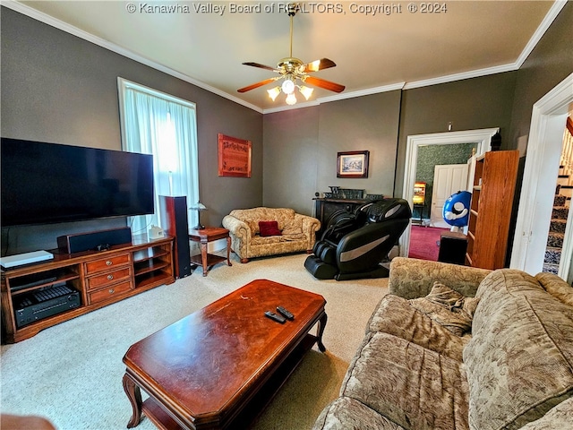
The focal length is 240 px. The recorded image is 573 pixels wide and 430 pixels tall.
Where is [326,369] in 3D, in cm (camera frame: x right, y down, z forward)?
(28, 108, 167)

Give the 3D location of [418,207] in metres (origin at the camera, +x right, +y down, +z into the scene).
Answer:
(4.26, -0.25, 7.75)

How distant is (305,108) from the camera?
15.8ft

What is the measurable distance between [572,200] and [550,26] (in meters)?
1.93

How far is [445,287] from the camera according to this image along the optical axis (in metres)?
1.75

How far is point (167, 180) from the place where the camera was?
3.53 metres

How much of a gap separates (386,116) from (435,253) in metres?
2.73

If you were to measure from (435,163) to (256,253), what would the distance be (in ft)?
21.5

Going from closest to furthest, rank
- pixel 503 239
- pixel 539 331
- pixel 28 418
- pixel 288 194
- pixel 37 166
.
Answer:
pixel 28 418, pixel 539 331, pixel 37 166, pixel 503 239, pixel 288 194

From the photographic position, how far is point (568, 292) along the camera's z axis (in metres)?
1.12

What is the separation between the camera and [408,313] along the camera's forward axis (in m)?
1.55

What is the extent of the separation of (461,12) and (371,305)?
2929mm

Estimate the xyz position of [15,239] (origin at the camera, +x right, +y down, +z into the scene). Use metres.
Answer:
(-2.50, 0.23, 2.22)

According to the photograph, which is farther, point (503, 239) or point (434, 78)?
point (434, 78)

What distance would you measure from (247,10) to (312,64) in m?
0.84

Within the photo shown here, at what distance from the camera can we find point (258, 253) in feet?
12.7

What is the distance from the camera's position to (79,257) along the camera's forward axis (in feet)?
7.26

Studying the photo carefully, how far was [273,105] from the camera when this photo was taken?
196 inches

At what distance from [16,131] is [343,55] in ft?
11.4

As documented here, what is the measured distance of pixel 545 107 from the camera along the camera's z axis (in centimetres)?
220

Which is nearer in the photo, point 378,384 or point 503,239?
point 378,384

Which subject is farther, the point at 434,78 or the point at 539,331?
the point at 434,78

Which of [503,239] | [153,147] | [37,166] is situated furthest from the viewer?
[153,147]
